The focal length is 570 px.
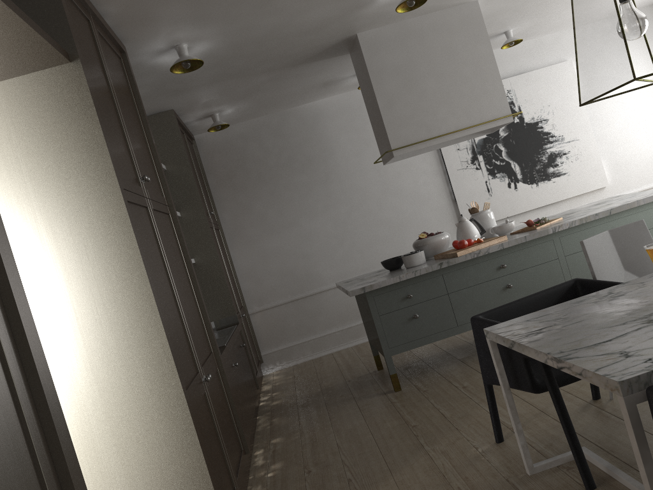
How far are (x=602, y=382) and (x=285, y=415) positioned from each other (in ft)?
9.21

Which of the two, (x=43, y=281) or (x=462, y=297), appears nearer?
(x=43, y=281)

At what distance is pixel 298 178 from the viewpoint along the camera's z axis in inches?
215

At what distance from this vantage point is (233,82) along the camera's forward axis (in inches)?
164

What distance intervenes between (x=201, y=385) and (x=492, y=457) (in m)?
1.27

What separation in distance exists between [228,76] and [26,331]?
3.28m

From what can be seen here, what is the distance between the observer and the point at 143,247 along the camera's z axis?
217cm

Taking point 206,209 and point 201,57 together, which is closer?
point 201,57

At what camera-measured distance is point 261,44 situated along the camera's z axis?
358 centimetres

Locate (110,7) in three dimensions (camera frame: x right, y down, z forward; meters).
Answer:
(-0.98, -1.08, 2.56)

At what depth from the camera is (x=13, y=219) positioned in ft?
6.39

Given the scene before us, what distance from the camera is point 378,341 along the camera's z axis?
3722mm

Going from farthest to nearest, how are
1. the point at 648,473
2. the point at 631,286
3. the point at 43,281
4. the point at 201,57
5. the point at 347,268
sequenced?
the point at 347,268, the point at 201,57, the point at 631,286, the point at 43,281, the point at 648,473

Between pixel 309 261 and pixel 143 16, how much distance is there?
310 centimetres

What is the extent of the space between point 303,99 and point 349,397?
9.24 feet

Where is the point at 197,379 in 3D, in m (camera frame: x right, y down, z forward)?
(-0.54, 0.57, 2.37)

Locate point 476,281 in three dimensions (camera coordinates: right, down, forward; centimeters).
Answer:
(98, 24, 369)

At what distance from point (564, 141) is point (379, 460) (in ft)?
13.7

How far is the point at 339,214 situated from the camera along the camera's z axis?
5.50 meters

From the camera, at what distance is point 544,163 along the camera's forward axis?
18.5ft

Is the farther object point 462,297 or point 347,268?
point 347,268

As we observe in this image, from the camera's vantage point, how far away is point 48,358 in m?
1.95

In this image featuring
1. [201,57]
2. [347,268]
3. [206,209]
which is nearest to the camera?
[201,57]
